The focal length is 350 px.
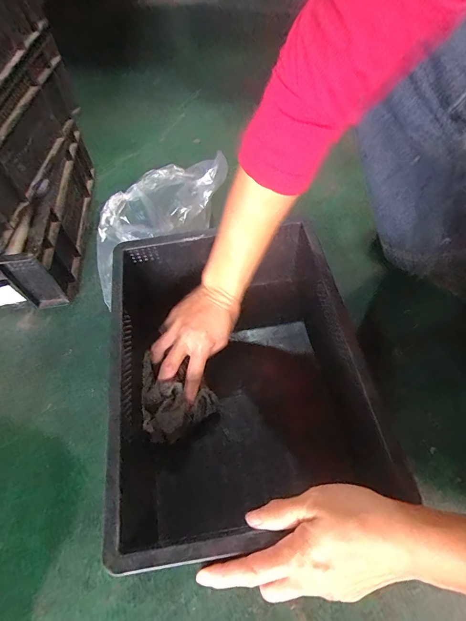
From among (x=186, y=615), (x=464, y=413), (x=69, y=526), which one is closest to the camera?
(x=186, y=615)

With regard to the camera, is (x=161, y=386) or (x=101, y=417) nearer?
(x=161, y=386)

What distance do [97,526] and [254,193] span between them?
38.4 cm

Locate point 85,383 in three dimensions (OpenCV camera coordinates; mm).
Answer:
(-194, 96, 460)

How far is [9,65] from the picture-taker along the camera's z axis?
17.17 inches

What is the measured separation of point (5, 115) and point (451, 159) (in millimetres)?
507

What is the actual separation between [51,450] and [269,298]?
34.4 cm

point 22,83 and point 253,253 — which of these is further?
point 22,83

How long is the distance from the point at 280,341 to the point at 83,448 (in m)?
0.277

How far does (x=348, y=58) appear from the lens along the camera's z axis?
0.220 m

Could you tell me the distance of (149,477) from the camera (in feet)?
1.263

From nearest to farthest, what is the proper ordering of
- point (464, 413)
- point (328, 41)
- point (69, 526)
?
1. point (328, 41)
2. point (69, 526)
3. point (464, 413)

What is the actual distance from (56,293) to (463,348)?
22.58 inches

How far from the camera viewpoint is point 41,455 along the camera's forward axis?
16.37 inches

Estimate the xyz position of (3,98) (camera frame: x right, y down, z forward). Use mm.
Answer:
(-279, -257, 425)

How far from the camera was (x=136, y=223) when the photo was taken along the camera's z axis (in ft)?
1.847

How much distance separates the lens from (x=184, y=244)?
434 mm

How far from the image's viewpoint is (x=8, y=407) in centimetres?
45.1

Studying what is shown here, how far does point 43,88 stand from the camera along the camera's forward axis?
19.36 inches

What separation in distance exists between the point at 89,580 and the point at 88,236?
1.572 ft

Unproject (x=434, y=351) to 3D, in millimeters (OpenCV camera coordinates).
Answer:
(272, 56, 472)

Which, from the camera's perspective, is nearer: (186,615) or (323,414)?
(186,615)

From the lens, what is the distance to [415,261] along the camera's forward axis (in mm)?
461
